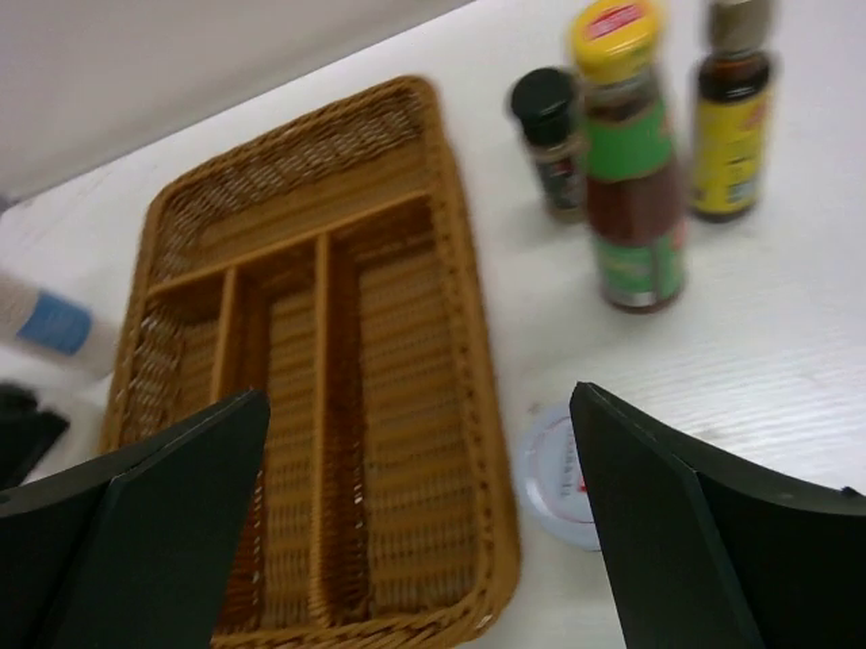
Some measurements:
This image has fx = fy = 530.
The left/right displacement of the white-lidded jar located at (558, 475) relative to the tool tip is 5.6 centimeters to the right.
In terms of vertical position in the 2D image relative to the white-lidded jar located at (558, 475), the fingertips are further up.
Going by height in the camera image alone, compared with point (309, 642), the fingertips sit higher.
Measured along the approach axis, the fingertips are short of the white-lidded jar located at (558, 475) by 1.5 centimeters.
